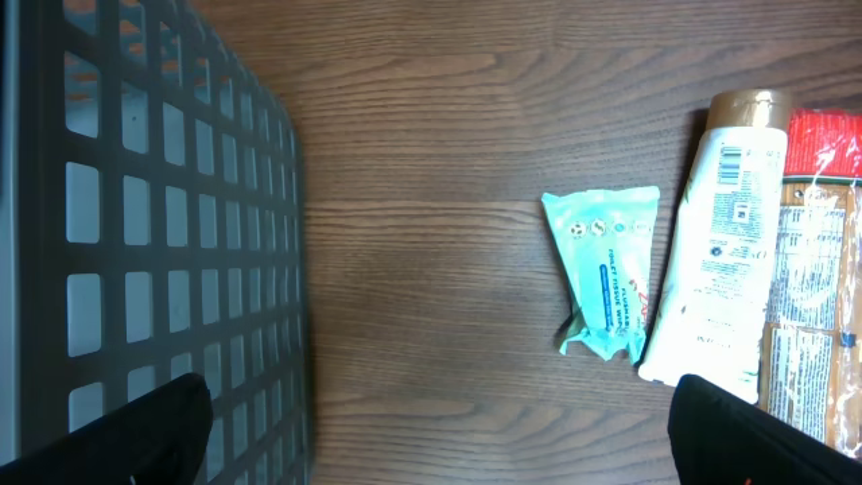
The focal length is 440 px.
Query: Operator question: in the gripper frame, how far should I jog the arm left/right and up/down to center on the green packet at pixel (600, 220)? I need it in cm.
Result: 12.1 centimetres right, 5.1 centimetres down
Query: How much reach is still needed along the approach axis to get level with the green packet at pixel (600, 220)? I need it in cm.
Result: 22.0 centimetres
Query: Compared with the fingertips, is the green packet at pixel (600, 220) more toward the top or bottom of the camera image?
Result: top
